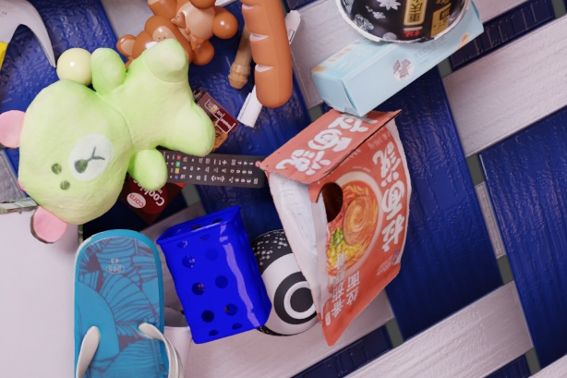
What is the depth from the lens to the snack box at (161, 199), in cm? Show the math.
Edge pixels: (219, 103), (130, 208)
Actual size across the view ≈ 14.4 cm
Size in the image = √((219 − 130)² + (208 − 103)²) = 138 px
Focal length ≈ 850 px
Distance from the camera = focal length × actual size ÷ size in the image = 850 × 14.4 ÷ 138 = 88.7 cm
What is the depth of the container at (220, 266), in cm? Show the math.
Edge pixels: (196, 218), (235, 334)
Actual size across the view ≈ 12.7 cm
Size in the image = √((235 − 196)² + (334 − 218)²) = 122 px
Distance from the camera = focal length × actual size ÷ size in the image = 850 × 12.7 ÷ 122 = 88.5 cm
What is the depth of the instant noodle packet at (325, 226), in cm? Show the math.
Edge pixels: (331, 109), (331, 344)
Actual size across the view ≈ 25.6 cm
Size in the image = 344 − 109 = 235 px
Distance from the camera = focal length × actual size ÷ size in the image = 850 × 25.6 ÷ 235 = 92.6 cm
